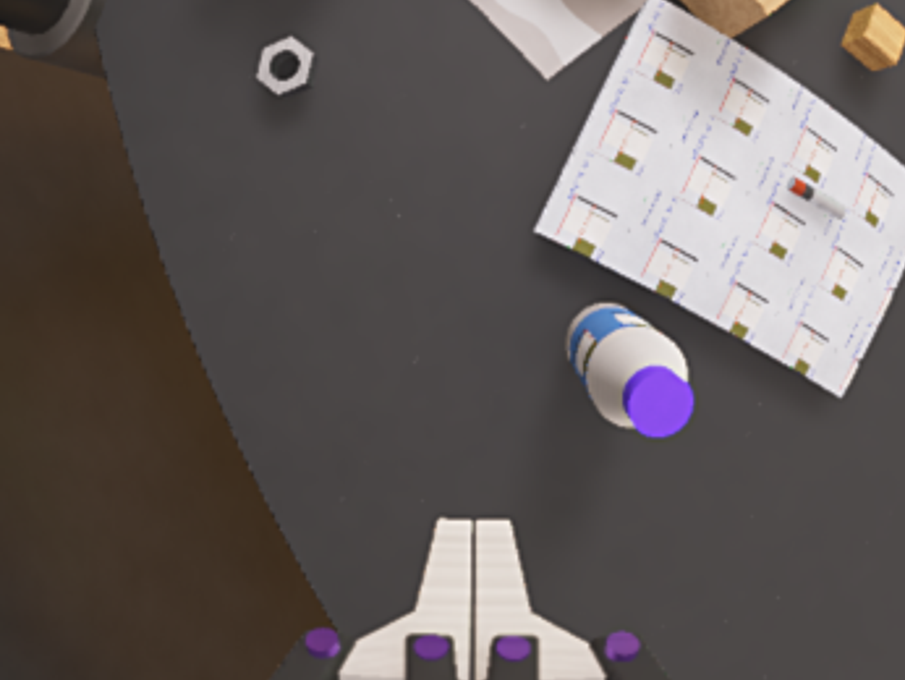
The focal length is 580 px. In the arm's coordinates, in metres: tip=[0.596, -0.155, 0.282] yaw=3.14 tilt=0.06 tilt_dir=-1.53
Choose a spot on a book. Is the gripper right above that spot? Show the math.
Book: at (725, 200)
Where the gripper would land: (477, 312)
Error right in the picture ≈ 0.150 m
Error up in the picture ≈ 0.077 m
Picture right, in the arm's axes = (cos(yaw), sin(yaw)) = (cos(3.14), sin(3.14)) = (-1.000, 0.002)
Picture up, in the arm's axes = (-sin(yaw), cos(yaw)) = (-0.002, -1.000)
Move = error right × picture right + error up × picture up = 0.150 × (-1.000, 0.002) + 0.077 × (-0.002, -1.000) = (-0.150, -0.077) m
New position = tip + move = (0.596, -0.155) + (-0.150, -0.077) = (0.446, -0.232) m
Distance to move = √((-0.150)² + (-0.077)²) = 0.169 m
Lined up (within 0.02 m)? 0.169 ≥ 0.02, so no
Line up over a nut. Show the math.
Nut: at (278, 58)
Where the gripper would land: (477, 312)
Error right in the picture ≈ -0.123 m
Error up in the picture ≈ 0.163 m
Picture right, in the arm's axes = (cos(yaw), sin(yaw)) = (cos(3.14), sin(3.14)) = (-1.000, 0.002)
Picture up, in the arm's axes = (-sin(yaw), cos(yaw)) = (-0.002, -1.000)
Move = error right × picture right + error up × picture up = -0.123 × (-1.000, 0.002) + 0.163 × (-0.002, -1.000) = (0.123, -0.163) m
New position = tip + move = (0.596, -0.155) + (0.123, -0.163) = (0.719, -0.318) m
Distance to move = √(0.123² + (-0.163)²) = 0.204 m
Lined up already (within 0.02 m)? 0.204 ≥ 0.02, so no
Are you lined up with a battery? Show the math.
Battery: at (817, 197)
Where the gripper would land: (477, 312)
Error right in the picture ≈ 0.211 m
Error up in the picture ≈ 0.085 m
Picture right, in the arm's axes = (cos(yaw), sin(yaw)) = (cos(3.14), sin(3.14)) = (-1.000, 0.002)
Picture up, in the arm's axes = (-sin(yaw), cos(yaw)) = (-0.002, -1.000)
Move = error right × picture right + error up × picture up = 0.211 × (-1.000, 0.002) + 0.085 × (-0.002, -1.000) = (-0.211, -0.085) m
New position = tip + move = (0.596, -0.155) + (-0.211, -0.085) = (0.385, -0.240) m
Distance to move = √((-0.211)² + (-0.085)²) = 0.227 m
Lined up (within 0.02 m)? 0.227 ≥ 0.02, so no
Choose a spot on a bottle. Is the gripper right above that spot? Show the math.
Bottle: at (629, 370)
Where the gripper would land: (477, 312)
Error right in the picture ≈ 0.070 m
Error up in the picture ≈ -0.007 m
Picture right, in the arm's axes = (cos(yaw), sin(yaw)) = (cos(3.14), sin(3.14)) = (-1.000, 0.002)
Picture up, in the arm's axes = (-sin(yaw), cos(yaw)) = (-0.002, -1.000)
Move = error right × picture right + error up × picture up = 0.070 × (-1.000, 0.002) + (-0.007) × (-0.002, -1.000) = (-0.070, 0.007) m
New position = tip + move = (0.596, -0.155) + (-0.070, 0.007) = (0.526, -0.148) m
Distance to move = √((-0.070)² + 0.007²) = 0.070 m
Lined up (within 0.02 m)? 0.070 ≥ 0.02, so no
